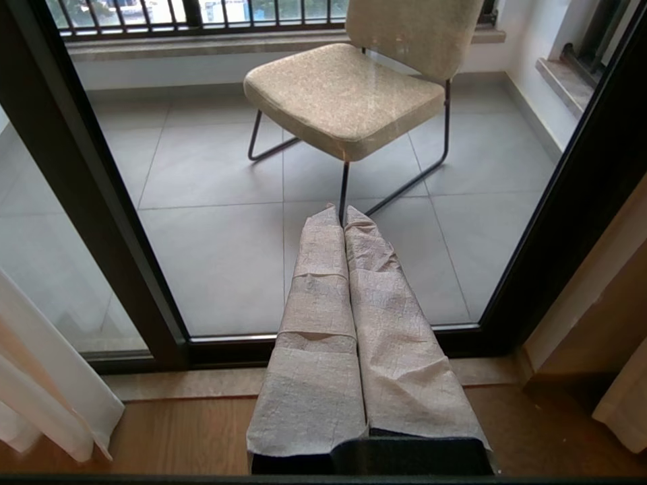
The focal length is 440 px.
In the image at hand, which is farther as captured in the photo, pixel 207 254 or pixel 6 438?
pixel 207 254

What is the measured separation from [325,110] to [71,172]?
2.520ft

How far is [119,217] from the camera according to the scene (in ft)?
2.512

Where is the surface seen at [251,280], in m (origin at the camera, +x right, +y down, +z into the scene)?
(-0.210, 0.117, 1.292)

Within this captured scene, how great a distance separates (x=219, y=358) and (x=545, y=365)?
0.781 m

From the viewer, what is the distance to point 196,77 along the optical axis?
174.6cm

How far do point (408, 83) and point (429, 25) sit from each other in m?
0.165

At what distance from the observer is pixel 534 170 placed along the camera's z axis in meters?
1.590

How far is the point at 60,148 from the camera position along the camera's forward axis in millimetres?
650

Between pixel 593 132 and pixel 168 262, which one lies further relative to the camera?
pixel 168 262

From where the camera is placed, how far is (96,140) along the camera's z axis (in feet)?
2.225

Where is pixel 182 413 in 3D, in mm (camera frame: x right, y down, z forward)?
(-351, 432, 1080)

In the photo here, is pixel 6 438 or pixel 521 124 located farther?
pixel 521 124

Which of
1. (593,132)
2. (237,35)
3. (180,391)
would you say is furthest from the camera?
(237,35)

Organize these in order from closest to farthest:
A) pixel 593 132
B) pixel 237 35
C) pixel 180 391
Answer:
pixel 593 132
pixel 180 391
pixel 237 35

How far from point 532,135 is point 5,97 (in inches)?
64.69

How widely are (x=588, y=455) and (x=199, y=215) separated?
1.249 meters

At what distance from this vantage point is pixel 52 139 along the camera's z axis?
639mm

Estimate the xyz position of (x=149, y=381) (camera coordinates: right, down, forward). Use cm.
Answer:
(-45.6, 36.8, 113.2)

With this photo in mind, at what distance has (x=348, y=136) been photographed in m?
1.195

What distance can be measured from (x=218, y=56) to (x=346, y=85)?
2.010 ft

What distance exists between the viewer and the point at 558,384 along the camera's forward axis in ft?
3.574

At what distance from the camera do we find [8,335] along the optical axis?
67.5cm
